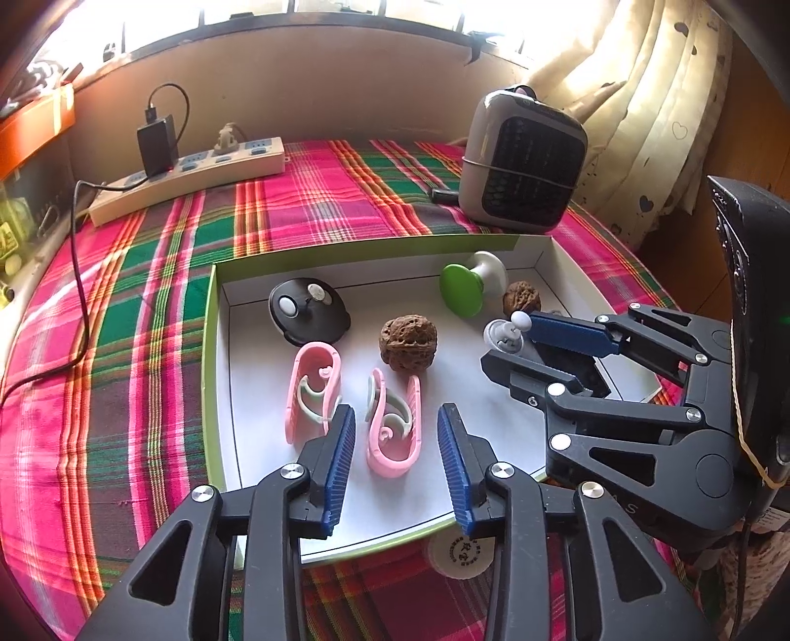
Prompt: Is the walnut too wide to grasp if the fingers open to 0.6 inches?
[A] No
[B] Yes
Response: B

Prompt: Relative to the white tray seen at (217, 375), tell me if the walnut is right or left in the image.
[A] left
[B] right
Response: B

